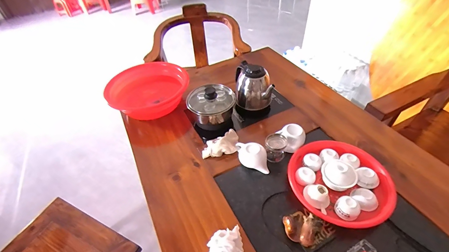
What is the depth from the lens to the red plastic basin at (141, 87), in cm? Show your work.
Edges: (103, 91), (185, 90)
Actual size parallel to the image plane ≈ 32.8 cm
Size in the image = sqrt((185 - 103)^2 + (91 - 90)^2) = 82 px
Focal length ≈ 240 px
Distance = focal length * actual size / size in the image = 240 * 32.8 / 82 = 96.0 cm
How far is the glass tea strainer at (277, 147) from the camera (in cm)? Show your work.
Edges: (276, 133), (276, 162)
Actual size parallel to the image plane ≈ 8.8 cm
Size in the image = 162 - 133 = 29 px
Distance = focal length * actual size / size in the image = 240 * 8.8 / 29 = 72.8 cm
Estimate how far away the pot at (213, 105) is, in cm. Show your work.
Edges: (185, 104), (235, 104)
Actual size parallel to the image plane ≈ 17.4 cm
Size in the image = 235 - 185 = 50 px
Distance = focal length * actual size / size in the image = 240 * 17.4 / 50 = 83.5 cm
